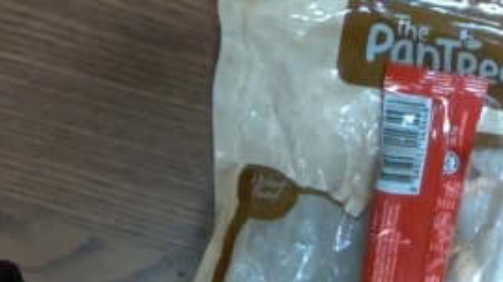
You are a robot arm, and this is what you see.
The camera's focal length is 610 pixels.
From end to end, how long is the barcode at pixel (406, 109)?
Tip to tip, the barcode at pixel (406, 109) measures about 3.3 centimeters.

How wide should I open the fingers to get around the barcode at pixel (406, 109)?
Edge to edge, the barcode at pixel (406, 109) spans 1.5 centimeters.

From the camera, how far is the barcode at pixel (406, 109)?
The barcode at pixel (406, 109) appears at a camera distance of 19.7 centimeters.

